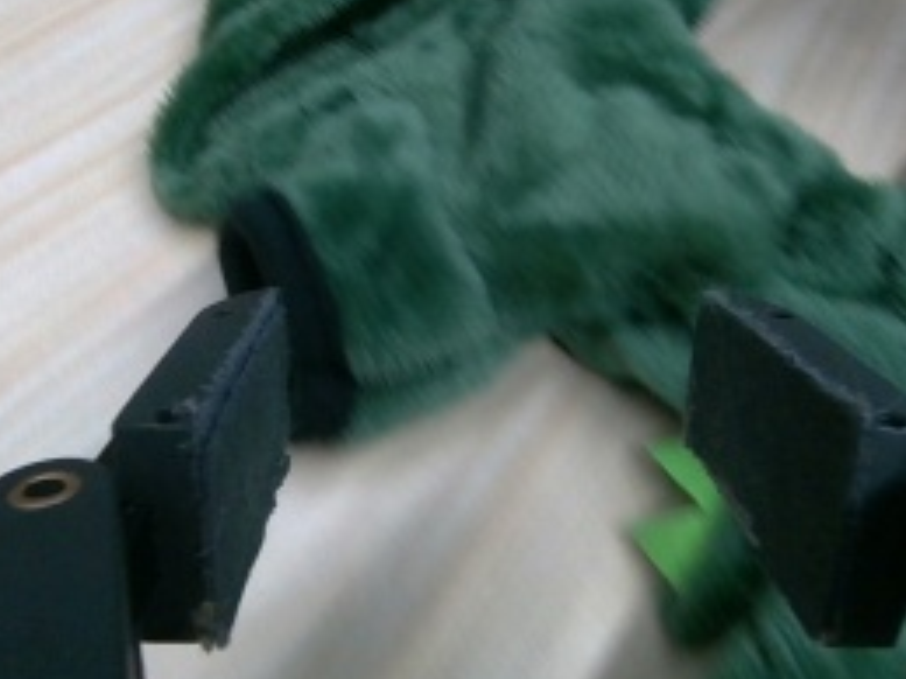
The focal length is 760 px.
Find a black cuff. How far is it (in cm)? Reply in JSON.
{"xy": [267, 253], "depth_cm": 14.1}
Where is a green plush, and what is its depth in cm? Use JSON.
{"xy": [477, 159], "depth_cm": 16.0}
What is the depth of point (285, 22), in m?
0.19
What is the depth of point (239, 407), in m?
0.08
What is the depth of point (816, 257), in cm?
16.8
